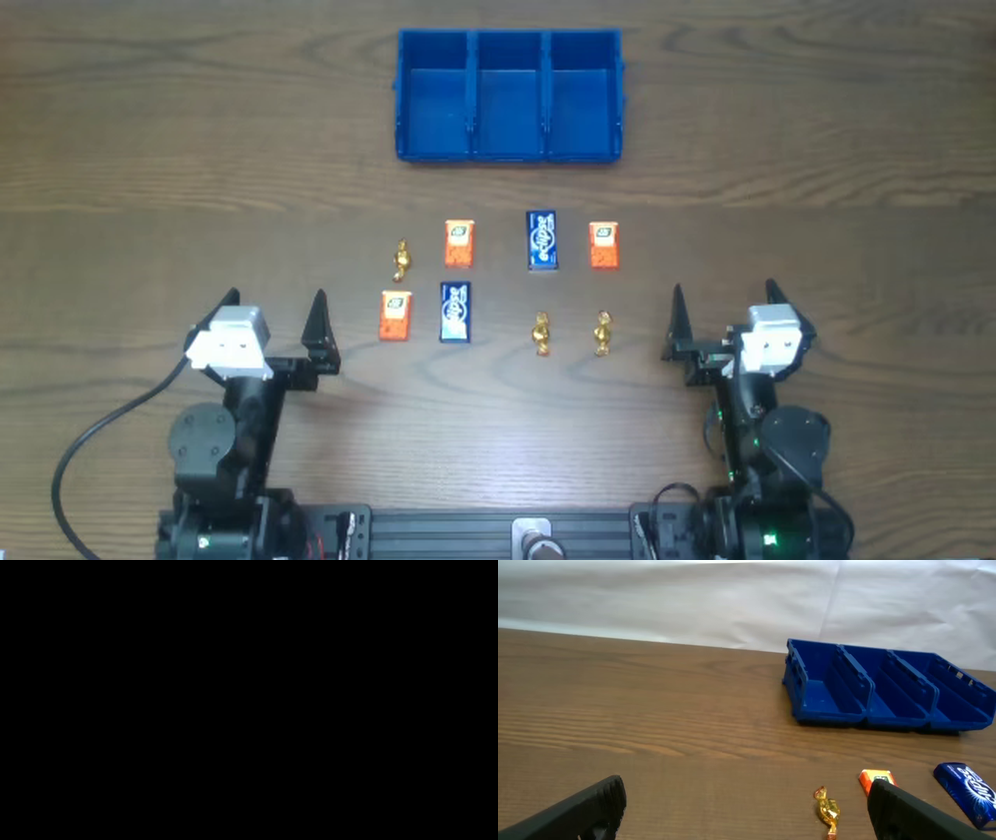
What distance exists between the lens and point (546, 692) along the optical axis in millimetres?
393

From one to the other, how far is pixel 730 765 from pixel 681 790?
67mm

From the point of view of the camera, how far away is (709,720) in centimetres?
37.9

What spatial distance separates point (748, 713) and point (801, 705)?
0.278ft

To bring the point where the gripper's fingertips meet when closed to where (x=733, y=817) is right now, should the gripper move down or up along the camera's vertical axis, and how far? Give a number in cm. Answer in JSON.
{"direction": "down", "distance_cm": 8.3}

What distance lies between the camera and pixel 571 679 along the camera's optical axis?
429 mm

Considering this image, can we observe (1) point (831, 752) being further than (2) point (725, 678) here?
No

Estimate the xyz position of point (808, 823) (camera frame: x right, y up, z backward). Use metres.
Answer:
(0.070, -0.127, -0.259)

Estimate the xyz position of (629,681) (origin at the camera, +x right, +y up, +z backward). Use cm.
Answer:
(-19.7, 3.4, -44.4)

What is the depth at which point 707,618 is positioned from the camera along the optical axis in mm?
556

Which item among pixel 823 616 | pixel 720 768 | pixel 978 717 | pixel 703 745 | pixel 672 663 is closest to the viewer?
pixel 720 768

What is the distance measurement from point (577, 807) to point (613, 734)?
287 mm

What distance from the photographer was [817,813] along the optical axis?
0.27 meters

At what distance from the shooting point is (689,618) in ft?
1.83

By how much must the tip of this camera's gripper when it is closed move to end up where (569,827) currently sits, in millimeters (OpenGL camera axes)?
(-50, -1, 24)

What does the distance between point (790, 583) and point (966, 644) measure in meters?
0.46

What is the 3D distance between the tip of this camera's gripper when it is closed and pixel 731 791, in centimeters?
19.5

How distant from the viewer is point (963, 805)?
28.7 cm

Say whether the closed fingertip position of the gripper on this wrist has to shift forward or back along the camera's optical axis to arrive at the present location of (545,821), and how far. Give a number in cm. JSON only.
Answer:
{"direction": "back", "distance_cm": 3.1}

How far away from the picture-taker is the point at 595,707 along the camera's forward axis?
1.236ft

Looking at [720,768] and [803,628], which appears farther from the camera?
[803,628]

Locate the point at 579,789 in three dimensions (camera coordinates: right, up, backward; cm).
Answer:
(-17.1, -9.3, -26.4)

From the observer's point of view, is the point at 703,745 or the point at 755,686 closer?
the point at 703,745

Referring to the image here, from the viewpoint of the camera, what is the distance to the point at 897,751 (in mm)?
363

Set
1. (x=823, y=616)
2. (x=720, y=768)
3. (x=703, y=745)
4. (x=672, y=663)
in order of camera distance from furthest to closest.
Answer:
1. (x=823, y=616)
2. (x=672, y=663)
3. (x=703, y=745)
4. (x=720, y=768)

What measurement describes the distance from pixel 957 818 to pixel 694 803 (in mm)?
292

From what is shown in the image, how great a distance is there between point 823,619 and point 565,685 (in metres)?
0.51
